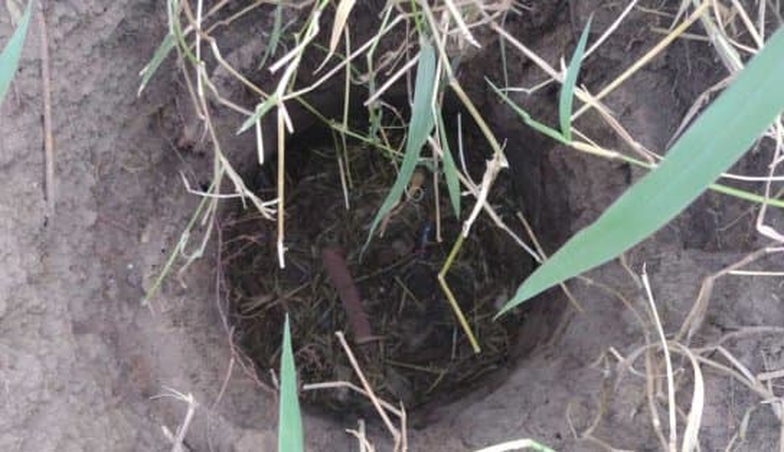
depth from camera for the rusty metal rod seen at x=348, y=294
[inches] 49.3 in
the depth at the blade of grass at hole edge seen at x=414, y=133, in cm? 93.0 cm
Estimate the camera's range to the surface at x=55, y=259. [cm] 98.6 cm
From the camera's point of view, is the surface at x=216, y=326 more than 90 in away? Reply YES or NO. NO
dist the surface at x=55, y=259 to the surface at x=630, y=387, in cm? 43.3 cm
